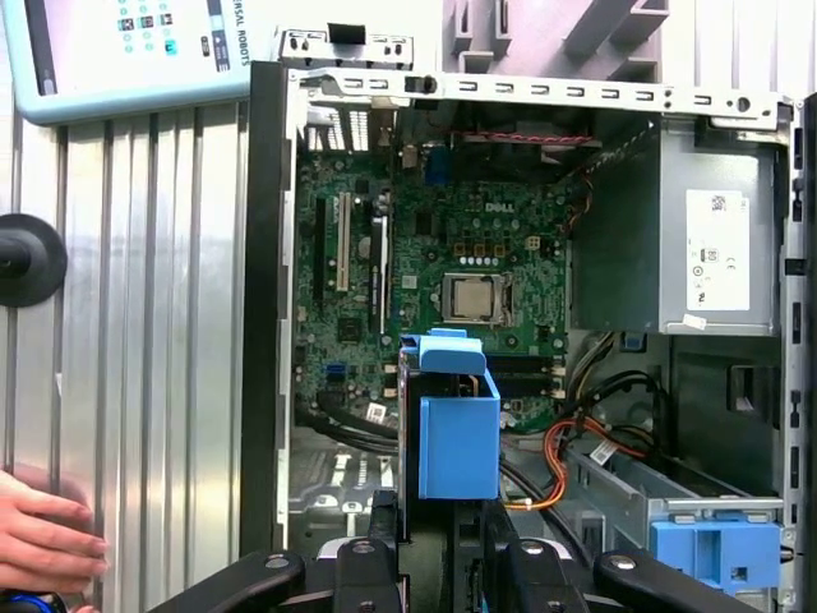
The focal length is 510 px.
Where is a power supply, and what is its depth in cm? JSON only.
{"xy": [626, 244], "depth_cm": 36.8}
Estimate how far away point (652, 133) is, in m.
0.33
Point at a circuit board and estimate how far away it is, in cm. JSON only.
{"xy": [384, 294], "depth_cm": 38.3}
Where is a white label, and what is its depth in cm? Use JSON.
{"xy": [721, 250], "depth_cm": 32.6}
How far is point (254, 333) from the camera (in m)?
0.29
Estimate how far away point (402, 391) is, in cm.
13.6
